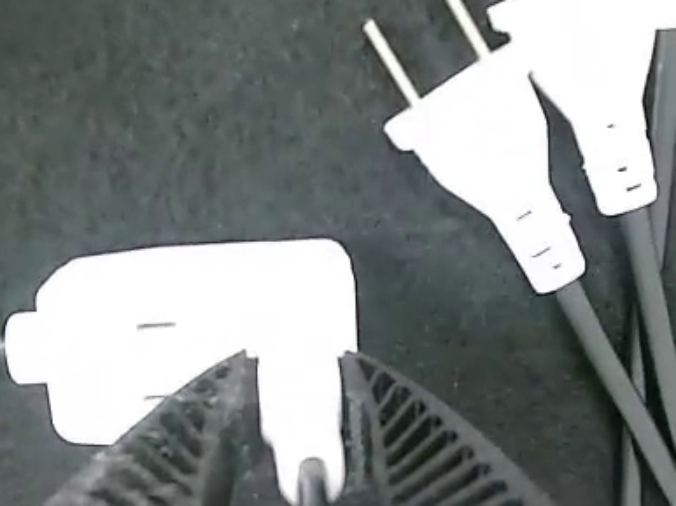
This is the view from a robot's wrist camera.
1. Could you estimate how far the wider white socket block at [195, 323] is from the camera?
12.7 cm
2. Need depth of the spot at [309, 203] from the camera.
13.4 cm
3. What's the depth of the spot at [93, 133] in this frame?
13.0 cm
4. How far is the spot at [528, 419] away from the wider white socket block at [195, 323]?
6.4 cm
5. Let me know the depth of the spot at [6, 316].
13.9 cm
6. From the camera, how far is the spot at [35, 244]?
13.6 cm
